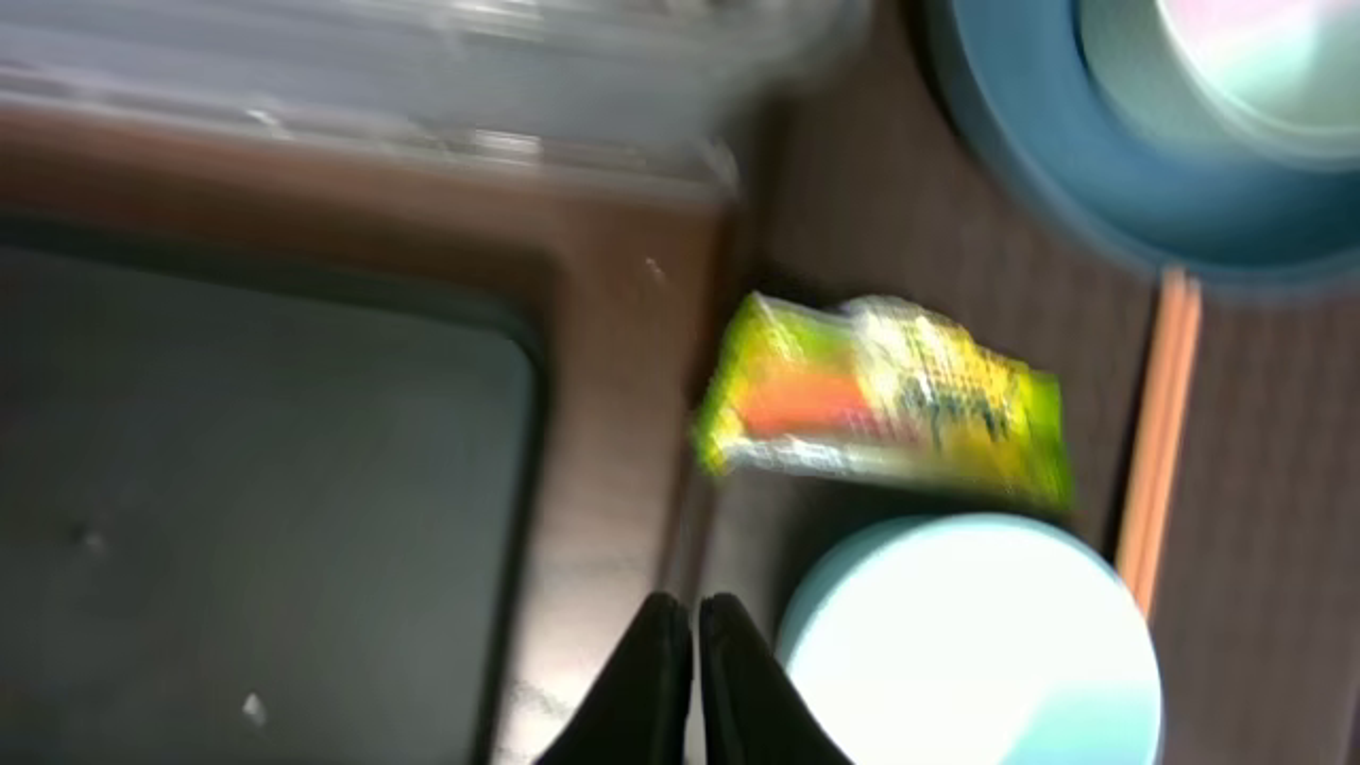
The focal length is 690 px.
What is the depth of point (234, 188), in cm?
21.4
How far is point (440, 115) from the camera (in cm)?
21.5
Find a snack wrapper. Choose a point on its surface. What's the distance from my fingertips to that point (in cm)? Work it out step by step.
Where the fingertips would meet: at (678, 627), depth ≈ 9.5 cm
Snack wrapper: at (861, 394), depth ≈ 22.8 cm
Ahead = object depth - fingertip depth = 22.8 - 9.5 = 13.3 cm
Right of the fingertips ≈ 5.9 cm
Down from the fingertips ≈ -3.0 cm
Straight-line distance = √(ahead² + right² + down²) = √(13.3² + 5.9² + (-3.0)²) = 14.9 cm
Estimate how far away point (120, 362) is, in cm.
21.0
